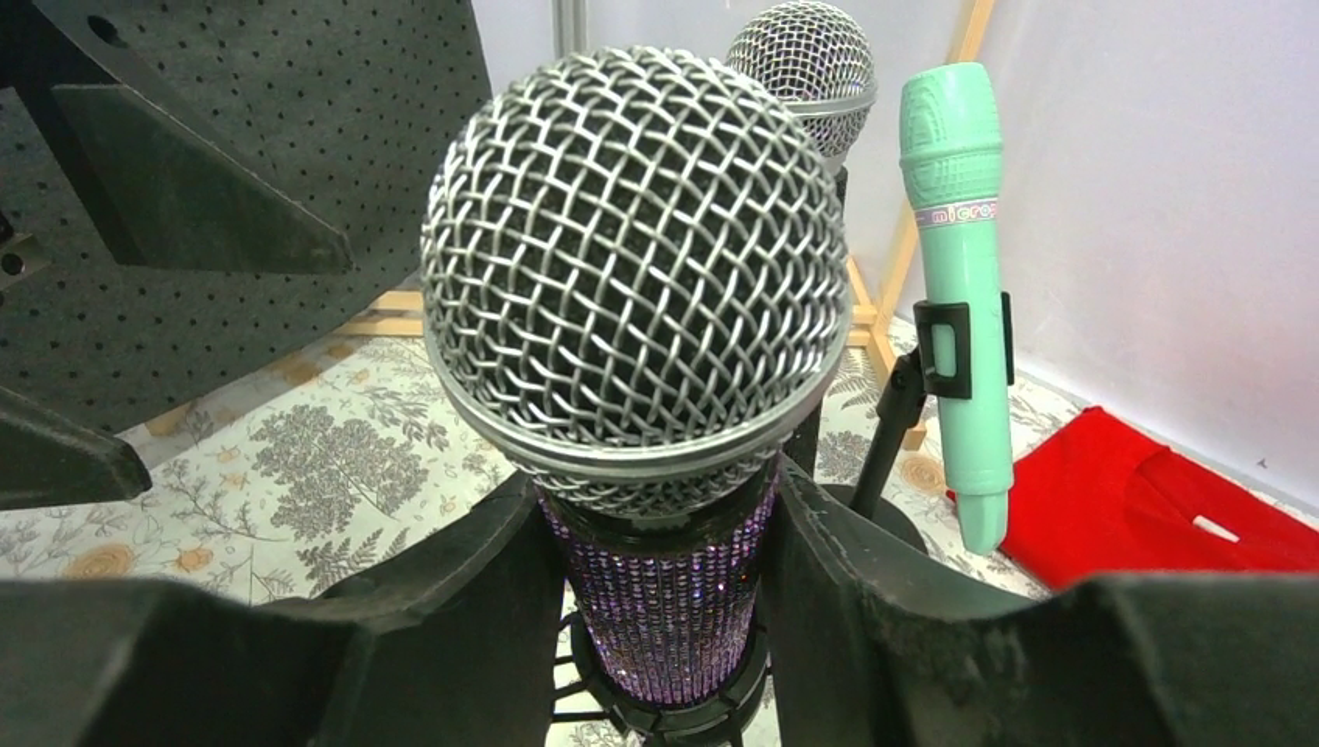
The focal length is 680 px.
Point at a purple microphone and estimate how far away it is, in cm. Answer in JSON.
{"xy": [638, 307], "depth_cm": 7.1}
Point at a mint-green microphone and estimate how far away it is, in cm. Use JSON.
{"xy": [949, 139], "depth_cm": 29.8}
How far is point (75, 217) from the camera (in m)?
0.401
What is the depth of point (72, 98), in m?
0.169
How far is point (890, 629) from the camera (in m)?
0.059
